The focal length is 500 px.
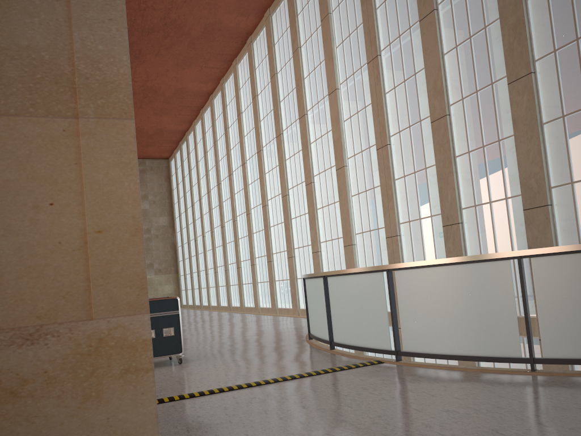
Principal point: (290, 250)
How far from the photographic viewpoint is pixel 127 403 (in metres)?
5.08

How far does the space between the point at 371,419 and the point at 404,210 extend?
13.8 meters

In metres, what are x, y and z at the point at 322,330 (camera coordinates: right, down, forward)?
(0.75, 1.87, 11.81)

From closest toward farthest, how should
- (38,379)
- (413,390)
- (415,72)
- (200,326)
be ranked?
(38,379) → (413,390) → (415,72) → (200,326)

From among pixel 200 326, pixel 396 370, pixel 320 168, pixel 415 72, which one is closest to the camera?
pixel 396 370

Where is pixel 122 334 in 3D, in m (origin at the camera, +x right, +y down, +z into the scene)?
(-1.72, 0.85, 5.12)

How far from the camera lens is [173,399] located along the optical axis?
7.63m

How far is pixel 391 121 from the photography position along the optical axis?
19.1m

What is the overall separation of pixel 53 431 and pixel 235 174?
33.0 m

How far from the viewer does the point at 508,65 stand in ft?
45.1

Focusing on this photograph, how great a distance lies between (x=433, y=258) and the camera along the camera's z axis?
17.4 meters

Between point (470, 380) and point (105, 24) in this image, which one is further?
point (470, 380)

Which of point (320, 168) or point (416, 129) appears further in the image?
point (320, 168)

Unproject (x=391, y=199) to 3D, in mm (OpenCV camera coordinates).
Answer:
(3858, -1956, 19126)

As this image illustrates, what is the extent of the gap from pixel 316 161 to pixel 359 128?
4.21 metres

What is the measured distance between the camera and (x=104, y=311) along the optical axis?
507cm

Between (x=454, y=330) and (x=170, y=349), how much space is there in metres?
6.31

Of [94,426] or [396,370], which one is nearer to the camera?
[94,426]

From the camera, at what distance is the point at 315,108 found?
24.7 m

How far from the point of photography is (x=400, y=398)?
6.52 metres

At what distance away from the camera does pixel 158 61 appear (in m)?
34.2

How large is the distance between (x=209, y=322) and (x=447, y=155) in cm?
1400

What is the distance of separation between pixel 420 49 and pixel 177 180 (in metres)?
42.2
